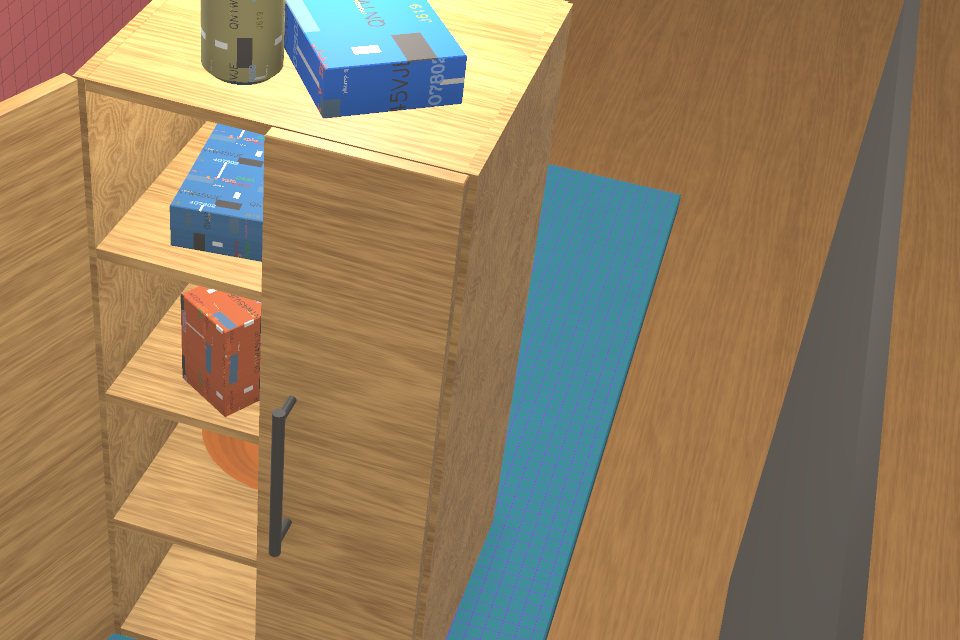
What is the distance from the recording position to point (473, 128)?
116.6cm

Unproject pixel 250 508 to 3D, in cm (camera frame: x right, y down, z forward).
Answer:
(-22.2, 18.3, 148.8)

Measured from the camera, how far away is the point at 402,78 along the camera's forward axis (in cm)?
115.7

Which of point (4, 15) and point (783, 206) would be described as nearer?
point (4, 15)

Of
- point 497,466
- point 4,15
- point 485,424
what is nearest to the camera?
point 485,424

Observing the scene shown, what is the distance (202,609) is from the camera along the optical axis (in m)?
1.587

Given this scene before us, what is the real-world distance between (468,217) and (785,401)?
142.2cm

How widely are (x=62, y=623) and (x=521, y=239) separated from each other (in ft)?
1.886

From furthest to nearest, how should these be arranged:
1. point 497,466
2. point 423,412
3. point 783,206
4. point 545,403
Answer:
point 783,206 → point 545,403 → point 497,466 → point 423,412

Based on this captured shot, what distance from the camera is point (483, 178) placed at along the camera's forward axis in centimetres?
113.8

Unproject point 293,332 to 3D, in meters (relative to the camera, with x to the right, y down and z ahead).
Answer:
(-0.150, 0.010, 1.235)

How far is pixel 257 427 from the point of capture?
4.417ft

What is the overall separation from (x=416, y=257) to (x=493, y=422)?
16.28 inches

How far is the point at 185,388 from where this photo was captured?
4.516 ft

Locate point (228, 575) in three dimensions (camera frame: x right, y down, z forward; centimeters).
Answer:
(-26.6, 27.1, 162.7)

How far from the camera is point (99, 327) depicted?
1314 mm

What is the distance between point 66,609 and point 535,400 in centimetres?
66.7

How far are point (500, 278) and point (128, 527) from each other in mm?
439

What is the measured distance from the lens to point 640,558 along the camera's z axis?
278.9cm

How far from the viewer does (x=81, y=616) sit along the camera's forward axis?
4.908 ft

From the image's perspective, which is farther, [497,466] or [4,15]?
[4,15]

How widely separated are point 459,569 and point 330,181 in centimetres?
56.9

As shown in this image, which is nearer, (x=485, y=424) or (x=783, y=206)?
(x=485, y=424)
